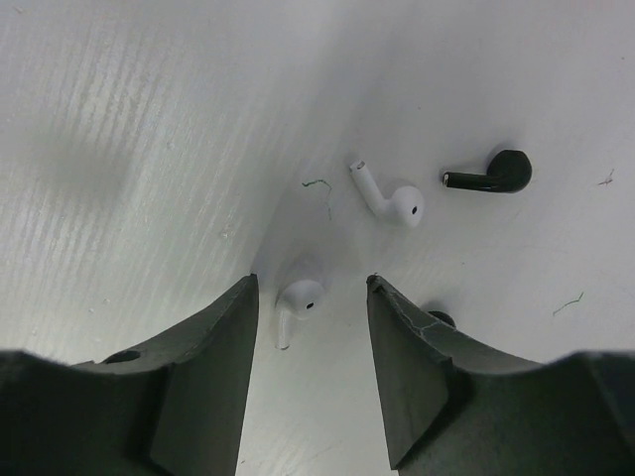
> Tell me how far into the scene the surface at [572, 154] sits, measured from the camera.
Maybe 155mm.
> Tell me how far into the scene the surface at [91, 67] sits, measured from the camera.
Maybe 118mm.
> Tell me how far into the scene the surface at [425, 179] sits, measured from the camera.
Maybe 149mm.
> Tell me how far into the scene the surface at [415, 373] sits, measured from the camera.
Maybe 77mm.
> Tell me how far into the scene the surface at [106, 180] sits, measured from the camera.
Maybe 130mm.
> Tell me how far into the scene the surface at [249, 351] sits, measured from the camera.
Maybe 121mm.
